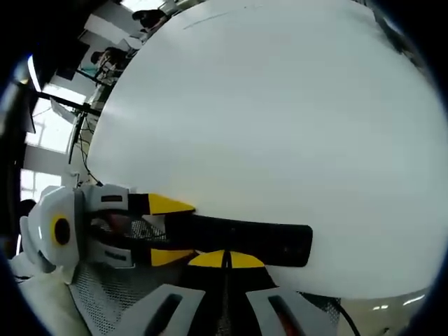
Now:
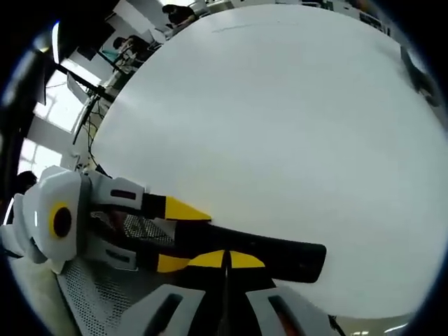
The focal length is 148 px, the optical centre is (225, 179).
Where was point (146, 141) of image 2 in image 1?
[134, 147]
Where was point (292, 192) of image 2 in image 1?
[269, 174]
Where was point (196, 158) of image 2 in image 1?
[177, 155]
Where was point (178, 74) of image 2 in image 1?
[155, 77]
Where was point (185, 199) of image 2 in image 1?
[172, 195]
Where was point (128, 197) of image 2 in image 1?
[116, 200]
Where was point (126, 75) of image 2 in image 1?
[109, 87]
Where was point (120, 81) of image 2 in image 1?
[104, 94]
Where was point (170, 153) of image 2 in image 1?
[155, 155]
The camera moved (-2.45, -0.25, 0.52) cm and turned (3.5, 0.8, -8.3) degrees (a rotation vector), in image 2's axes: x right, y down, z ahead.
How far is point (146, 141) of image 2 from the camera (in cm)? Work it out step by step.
In image 1: (134, 147)
Lens distortion: too large to triangulate
Depth ≈ 23.8 cm
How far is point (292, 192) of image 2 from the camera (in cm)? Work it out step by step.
In image 1: (269, 174)
Lens distortion: too large to triangulate
Depth ≈ 12.9 cm
